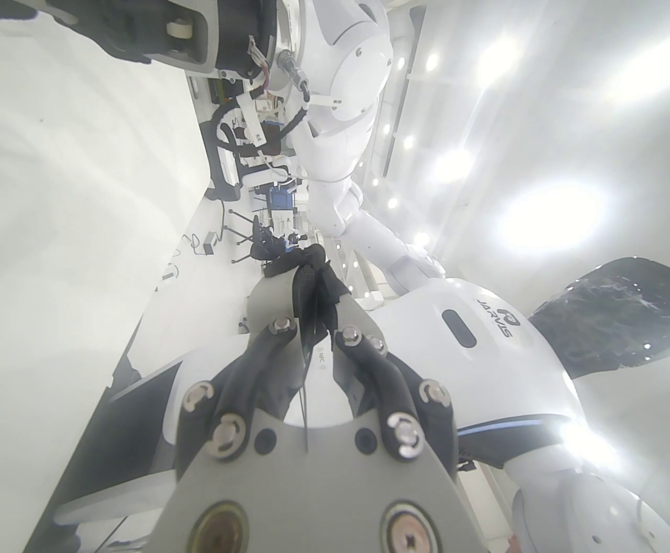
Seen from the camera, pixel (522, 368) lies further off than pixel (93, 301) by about 6.7 cm.
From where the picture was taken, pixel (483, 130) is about 384.5 cm away.
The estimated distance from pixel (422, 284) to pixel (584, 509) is 39.2 cm.
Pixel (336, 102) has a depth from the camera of 22.6 cm.
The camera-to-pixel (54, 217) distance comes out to 22.0 cm.
